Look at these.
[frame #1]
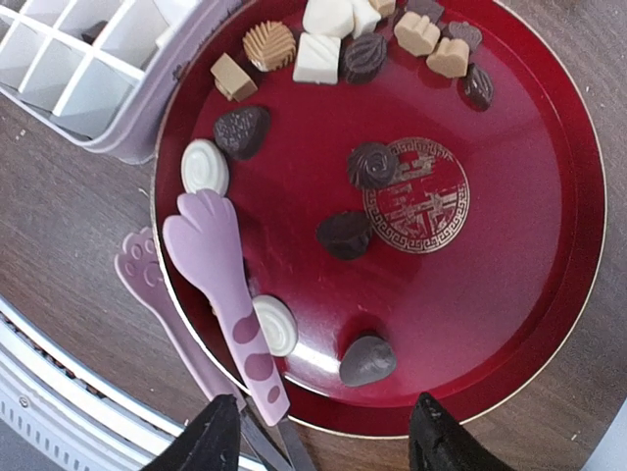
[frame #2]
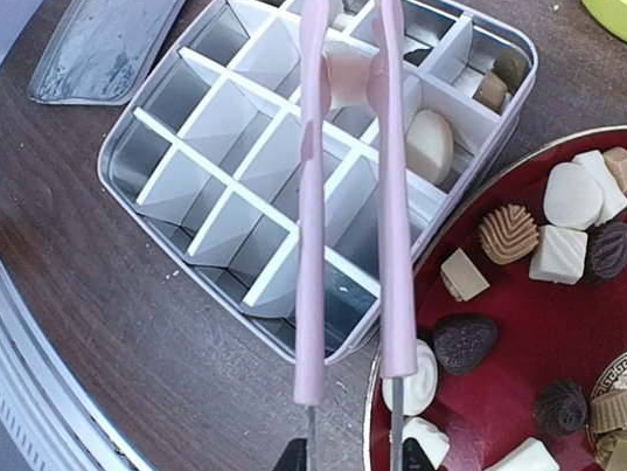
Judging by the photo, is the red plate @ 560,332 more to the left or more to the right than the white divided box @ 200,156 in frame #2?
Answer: right
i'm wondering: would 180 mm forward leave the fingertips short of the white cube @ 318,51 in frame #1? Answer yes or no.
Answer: no
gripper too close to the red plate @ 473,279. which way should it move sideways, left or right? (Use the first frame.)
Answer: left
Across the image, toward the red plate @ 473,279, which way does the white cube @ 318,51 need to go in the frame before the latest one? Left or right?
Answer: right
